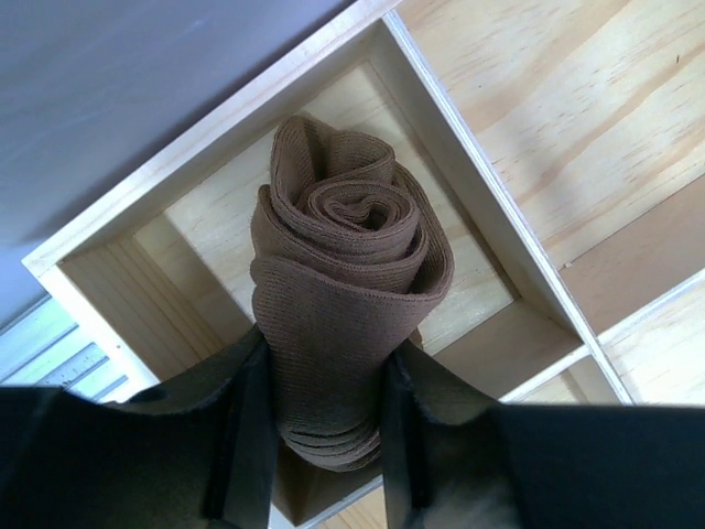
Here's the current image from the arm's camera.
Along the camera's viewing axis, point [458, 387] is 8cm out.
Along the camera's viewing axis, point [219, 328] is 17cm out.
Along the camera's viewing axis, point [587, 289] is 15cm out.
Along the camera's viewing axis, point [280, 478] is 14cm out.
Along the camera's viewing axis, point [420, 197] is 13cm out.
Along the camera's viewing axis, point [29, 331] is 17cm out.
